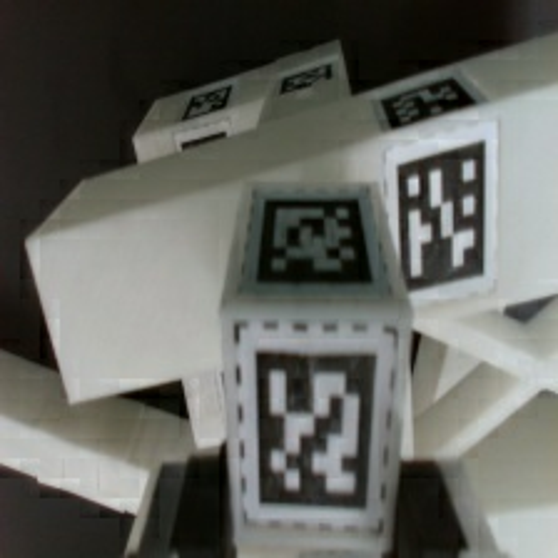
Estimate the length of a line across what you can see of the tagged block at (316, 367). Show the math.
Physical size: about 2.9 cm
Opposite edges: (225, 367), (404, 367)
Apparent size = 404 - 225 = 179 px
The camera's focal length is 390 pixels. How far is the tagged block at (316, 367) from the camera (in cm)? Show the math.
Distance from the camera = focal length * physical size / apparent size = 390 * 2.9 / 179 = 6.3 cm
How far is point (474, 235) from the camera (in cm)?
9.4
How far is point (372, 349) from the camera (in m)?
0.06
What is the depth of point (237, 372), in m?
0.07
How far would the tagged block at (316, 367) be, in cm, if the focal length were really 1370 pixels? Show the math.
Distance from the camera = focal length * physical size / apparent size = 1370 * 2.9 / 179 = 22.2 cm
